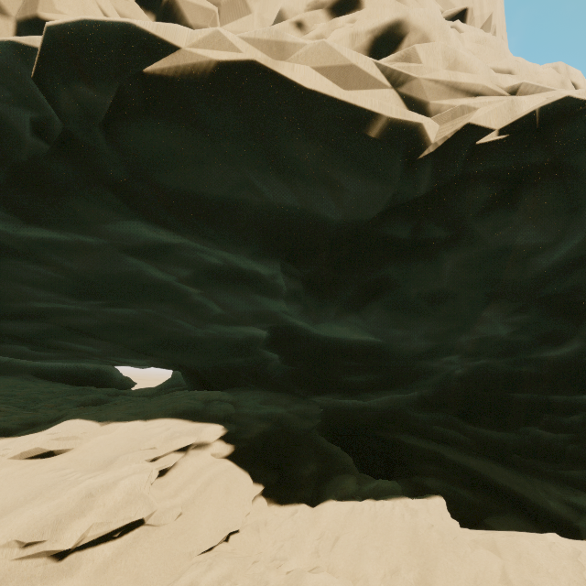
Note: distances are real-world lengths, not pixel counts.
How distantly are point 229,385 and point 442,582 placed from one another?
1029cm

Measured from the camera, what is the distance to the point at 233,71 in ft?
13.2

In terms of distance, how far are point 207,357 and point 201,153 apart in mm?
8857

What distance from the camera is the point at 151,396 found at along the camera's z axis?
42.5 ft

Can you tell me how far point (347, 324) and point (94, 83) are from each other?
6780mm

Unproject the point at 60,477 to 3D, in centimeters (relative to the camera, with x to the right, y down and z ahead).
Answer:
(-349, 278, 441)

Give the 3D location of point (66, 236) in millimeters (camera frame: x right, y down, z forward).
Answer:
(-4456, -1107, 5762)

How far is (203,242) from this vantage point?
20.1 ft

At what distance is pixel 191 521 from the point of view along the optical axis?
15.5 ft

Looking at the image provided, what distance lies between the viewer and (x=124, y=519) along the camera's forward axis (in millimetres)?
4039

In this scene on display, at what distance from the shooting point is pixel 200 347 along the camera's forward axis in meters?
11.1

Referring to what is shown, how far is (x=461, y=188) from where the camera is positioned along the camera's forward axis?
497 centimetres

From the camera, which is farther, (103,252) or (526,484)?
(526,484)

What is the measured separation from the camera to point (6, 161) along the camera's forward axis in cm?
492

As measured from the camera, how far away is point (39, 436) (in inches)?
204

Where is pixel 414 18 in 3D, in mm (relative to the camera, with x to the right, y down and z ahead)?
(2407, -5440, 5812)

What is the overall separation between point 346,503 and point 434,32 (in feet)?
32.1

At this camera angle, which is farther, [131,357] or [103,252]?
[131,357]

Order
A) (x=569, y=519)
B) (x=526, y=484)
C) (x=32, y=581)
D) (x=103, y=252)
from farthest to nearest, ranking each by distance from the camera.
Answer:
(x=526, y=484) → (x=569, y=519) → (x=103, y=252) → (x=32, y=581)

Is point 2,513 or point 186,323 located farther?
point 186,323

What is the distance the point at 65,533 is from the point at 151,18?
686 inches

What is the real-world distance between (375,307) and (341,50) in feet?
16.0

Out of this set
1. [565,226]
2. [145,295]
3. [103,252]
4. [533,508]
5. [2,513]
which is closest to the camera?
[2,513]
